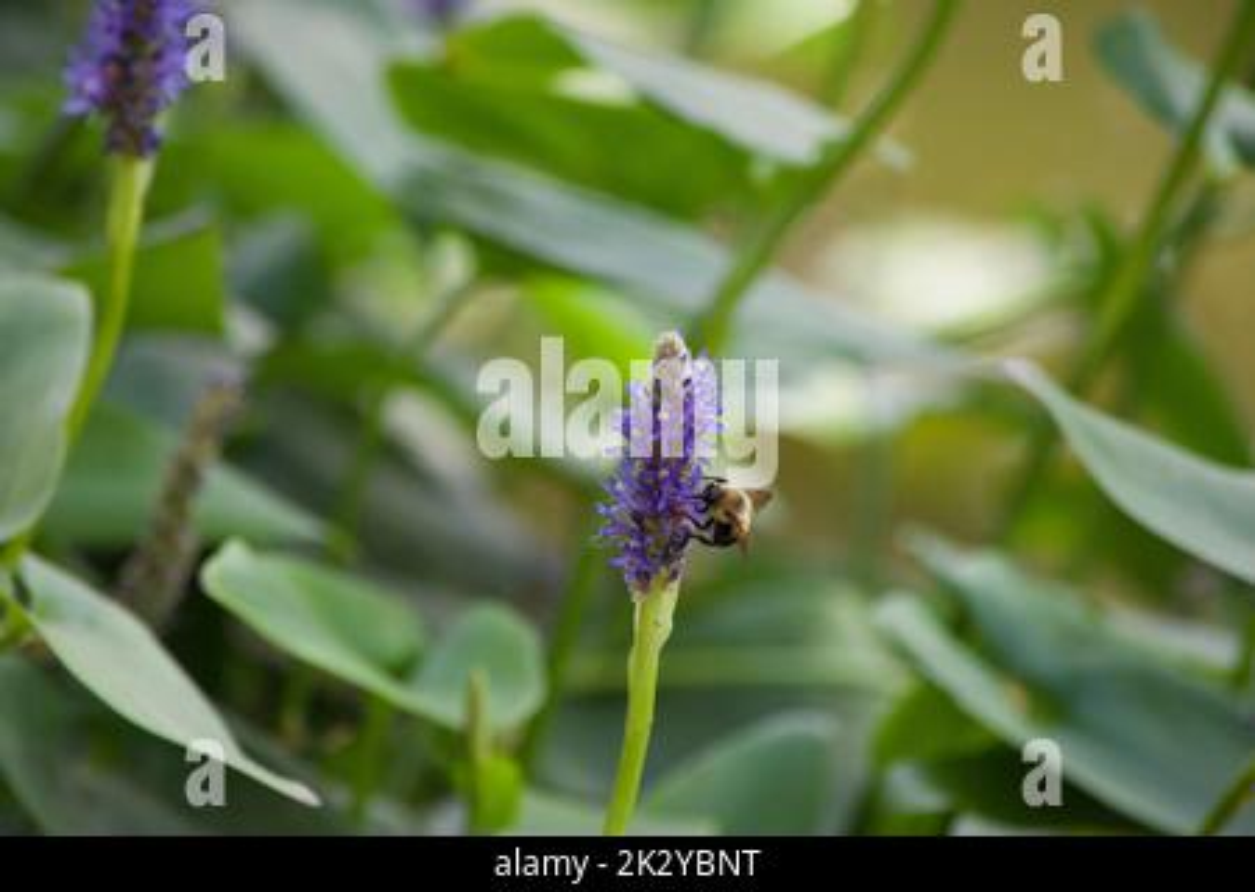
* **depth reading for the green stem at <377, 422>:** 94.4 cm.
* **the bumblebee at <729, 514> observed depth:** 66.4 cm.
